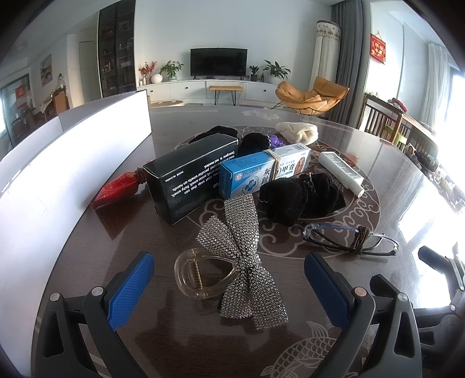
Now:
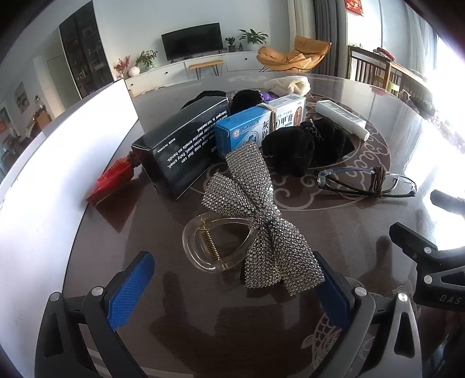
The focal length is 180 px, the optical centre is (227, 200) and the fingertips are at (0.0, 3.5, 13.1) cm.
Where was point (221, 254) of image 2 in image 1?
[205, 283]
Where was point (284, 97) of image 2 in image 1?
[290, 146]
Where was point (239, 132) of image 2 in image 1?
[242, 176]
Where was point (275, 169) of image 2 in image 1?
[267, 215]
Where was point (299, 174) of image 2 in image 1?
[288, 225]
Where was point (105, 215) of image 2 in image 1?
[103, 220]
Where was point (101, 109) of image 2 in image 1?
[119, 117]
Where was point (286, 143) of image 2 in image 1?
[282, 196]
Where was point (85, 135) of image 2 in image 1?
[99, 139]
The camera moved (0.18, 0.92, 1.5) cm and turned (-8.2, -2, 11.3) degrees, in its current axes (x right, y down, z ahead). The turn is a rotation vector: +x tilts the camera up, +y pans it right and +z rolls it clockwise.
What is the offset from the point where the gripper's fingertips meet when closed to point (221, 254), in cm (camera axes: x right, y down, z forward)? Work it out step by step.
Same point in image 1: (205, 283)
Lens distortion: small
Corrected for the turn = (205, 283) rotated by (8.2, 2, -11.3) degrees = (226, 255)
Disparity in x = 226 - 221 = 5 px, too small to triangulate
Estimated depth ≈ 12.0 cm
Right of the camera = (x - centre x) · depth / focal length = (221 - 227) · 12.0 / 180 = -0.4 cm
Down from the camera = (y - centre y) · depth / focal length = (254 - 200) · 12.0 / 180 = 3.6 cm
Offset = (right, down, depth) - fingertips = (-0.4, 3.6, 12.0) - (0.0, 3.5, 13.1) = (-0.4, 0.1, -1.1) cm
Between the fingers? yes
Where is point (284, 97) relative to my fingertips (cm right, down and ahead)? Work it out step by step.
Same point in image 1: (290, 146)
Lens distortion: too large to triangulate
Estimated depth ≈ 17.8 cm
Right of the camera ≈ 6.6 cm
Down from the camera ≈ -12.1 cm
Offset = (right, down, depth) - fingertips = (6.6, -12.1, 17.8) - (0.0, 3.5, 13.1) = (6.6, -15.6, 4.7) cm
Between the fingers? no
